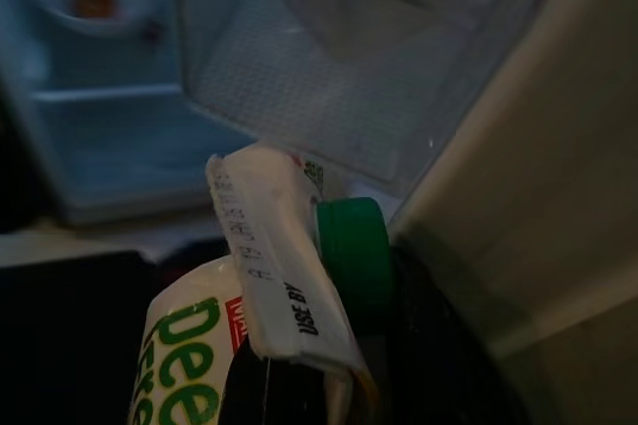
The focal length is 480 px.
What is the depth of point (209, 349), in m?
0.104
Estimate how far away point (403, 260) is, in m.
0.081
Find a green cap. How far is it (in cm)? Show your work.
Position in the image: (352, 252)
Edges: (347, 198), (368, 334)
Span in the image = √((368 - 347)² + (334 - 198)²) = 138 px
True span ≈ 2.4 cm
Distance from the camera = focal length · true span / span in the image = 480 · 2.4 / 138 = 8.3 cm
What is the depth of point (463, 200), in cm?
8.1
